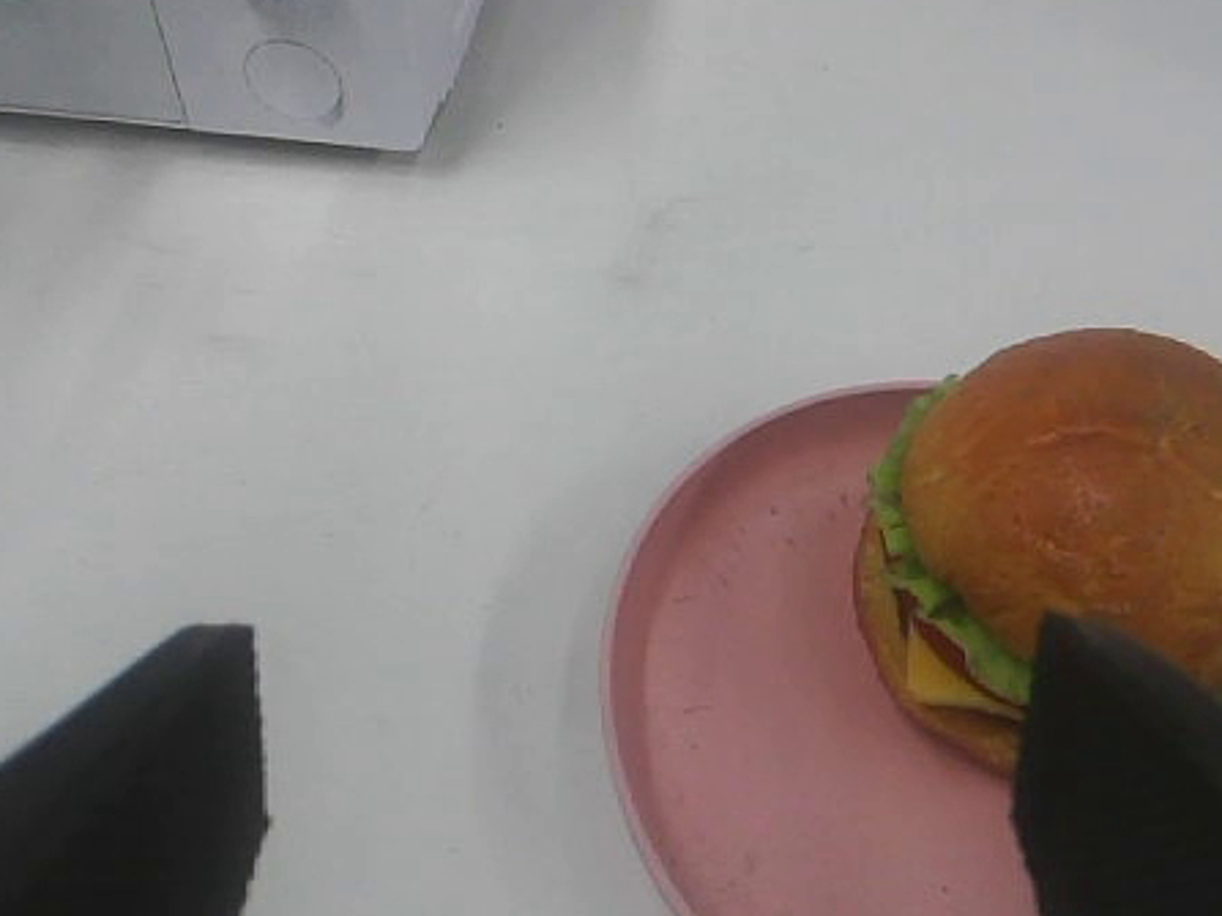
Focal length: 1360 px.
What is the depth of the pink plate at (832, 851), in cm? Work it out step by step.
Actual span ≈ 9.1 cm
Edges: (629, 820), (936, 741)
Span in the image = sqrt((936 - 629)^2 + (820 - 741)^2) = 317 px
Depth = focal length * actual span / span in the image = 1360 * 9.1 / 317 = 39.0 cm
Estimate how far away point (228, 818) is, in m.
0.110
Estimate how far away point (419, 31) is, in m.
0.498
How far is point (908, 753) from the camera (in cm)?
38.0
